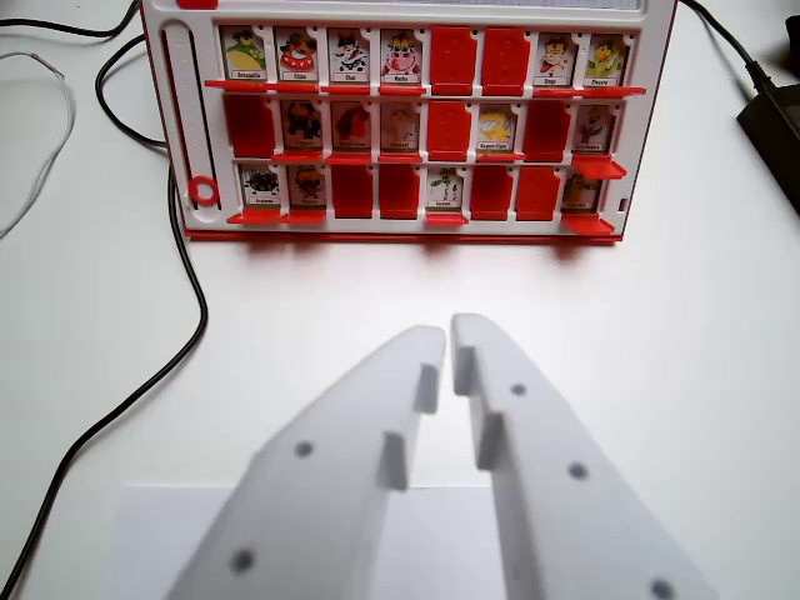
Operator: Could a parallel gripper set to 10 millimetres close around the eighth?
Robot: no
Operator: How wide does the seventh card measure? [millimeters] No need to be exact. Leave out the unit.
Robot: 23
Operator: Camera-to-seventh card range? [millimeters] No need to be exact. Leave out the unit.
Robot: 263
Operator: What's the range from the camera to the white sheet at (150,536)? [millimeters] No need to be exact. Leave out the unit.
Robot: 225
